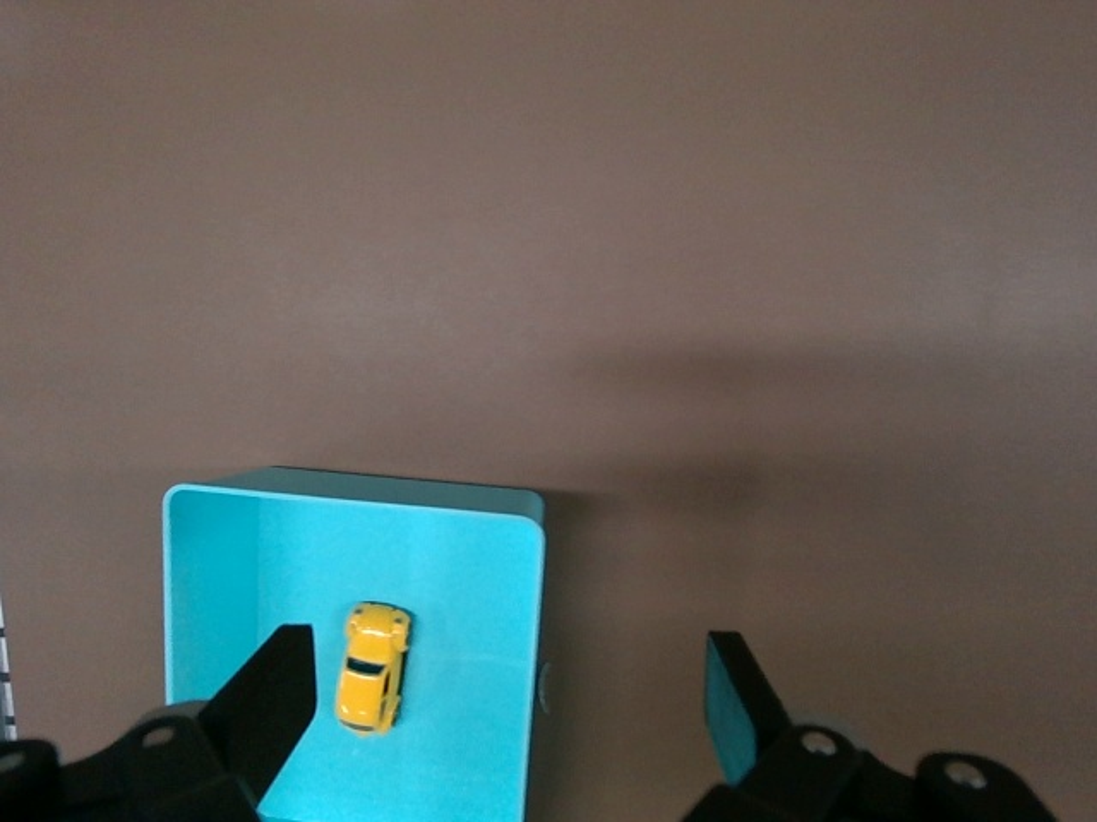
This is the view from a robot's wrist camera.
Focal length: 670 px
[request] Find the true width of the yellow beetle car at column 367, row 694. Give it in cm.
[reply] 4.5
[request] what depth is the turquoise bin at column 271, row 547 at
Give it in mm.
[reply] 529
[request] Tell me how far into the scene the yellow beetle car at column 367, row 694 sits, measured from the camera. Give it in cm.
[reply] 49.8
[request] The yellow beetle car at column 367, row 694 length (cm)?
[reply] 10.1
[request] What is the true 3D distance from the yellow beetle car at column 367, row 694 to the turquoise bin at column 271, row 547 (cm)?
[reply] 13.9
